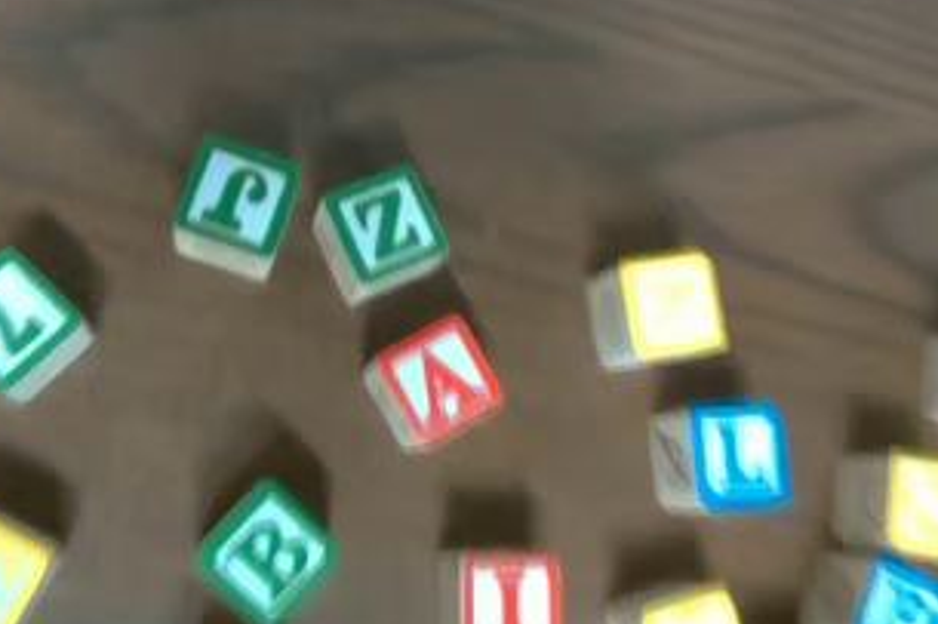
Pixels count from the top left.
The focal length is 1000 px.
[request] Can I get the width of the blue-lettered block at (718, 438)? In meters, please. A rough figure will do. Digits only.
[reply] 0.04
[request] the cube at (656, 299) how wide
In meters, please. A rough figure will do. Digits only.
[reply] 0.04
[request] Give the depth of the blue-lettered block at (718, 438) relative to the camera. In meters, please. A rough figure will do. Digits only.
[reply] 0.31
